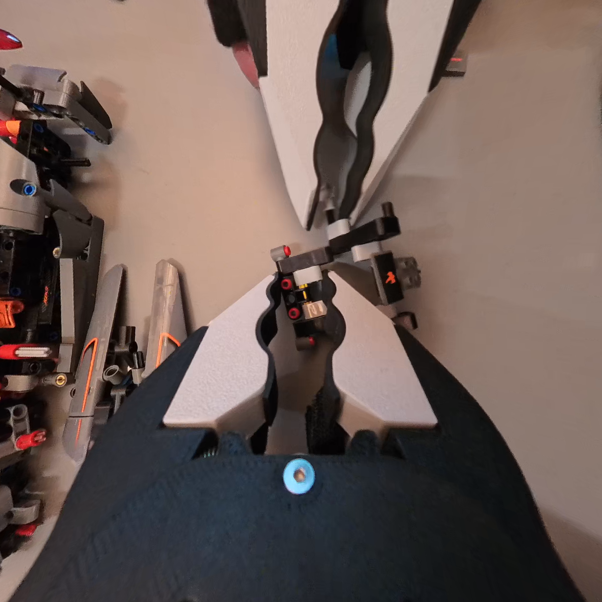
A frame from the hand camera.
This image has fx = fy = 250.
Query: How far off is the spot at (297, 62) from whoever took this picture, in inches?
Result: 3.5 inches
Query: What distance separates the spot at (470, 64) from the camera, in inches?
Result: 6.5 inches
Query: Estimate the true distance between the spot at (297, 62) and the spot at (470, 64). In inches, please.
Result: 6.0 inches
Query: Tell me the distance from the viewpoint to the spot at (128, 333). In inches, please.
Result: 5.4 inches
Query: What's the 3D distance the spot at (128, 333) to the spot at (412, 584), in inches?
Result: 6.0 inches
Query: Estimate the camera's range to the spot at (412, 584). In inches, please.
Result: 1.5 inches
